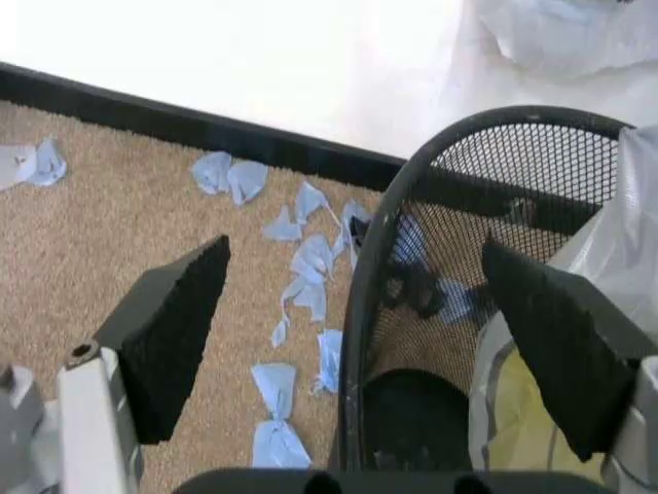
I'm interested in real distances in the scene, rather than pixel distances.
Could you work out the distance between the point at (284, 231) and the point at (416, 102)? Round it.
0.20m

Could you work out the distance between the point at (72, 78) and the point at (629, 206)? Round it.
0.59m

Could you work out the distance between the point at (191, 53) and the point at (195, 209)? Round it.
0.14m

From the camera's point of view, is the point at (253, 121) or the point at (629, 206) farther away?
the point at (253, 121)

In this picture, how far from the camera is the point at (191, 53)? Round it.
0.40m

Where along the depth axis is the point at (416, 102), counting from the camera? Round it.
0.39m

